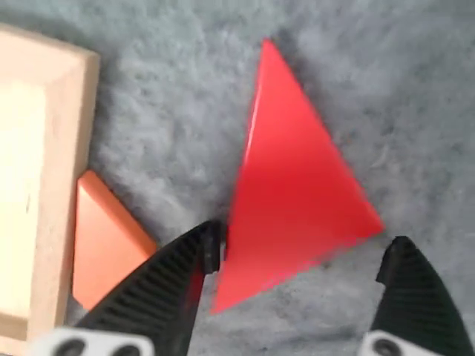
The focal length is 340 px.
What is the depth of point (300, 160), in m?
0.101
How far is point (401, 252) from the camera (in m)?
0.104
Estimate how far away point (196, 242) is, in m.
0.107
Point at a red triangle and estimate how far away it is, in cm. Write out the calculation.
Pixel: (297, 186)
Endpoints: (238, 176), (367, 201)
Size in the image = √((367 - 238)² + (201 - 176)²) = 131 px
Actual size ≈ 4.3 cm
Distance from the camera = focal length · actual size / size in the image = 340 · 4.3 / 131 = 11.2 cm
